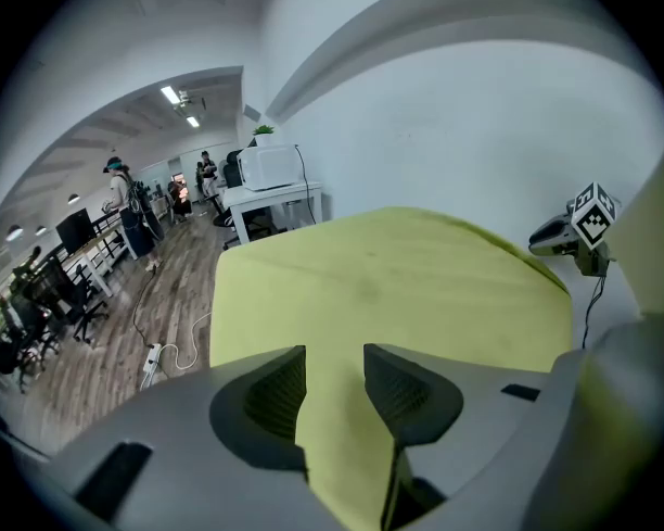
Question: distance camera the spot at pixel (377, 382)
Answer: 8.3cm

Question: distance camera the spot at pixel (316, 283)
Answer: 25.5cm

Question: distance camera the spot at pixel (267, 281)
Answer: 26.6cm

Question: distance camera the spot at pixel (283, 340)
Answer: 17.9cm

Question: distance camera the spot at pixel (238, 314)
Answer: 21.2cm

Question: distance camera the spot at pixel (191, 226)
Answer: 293.2cm

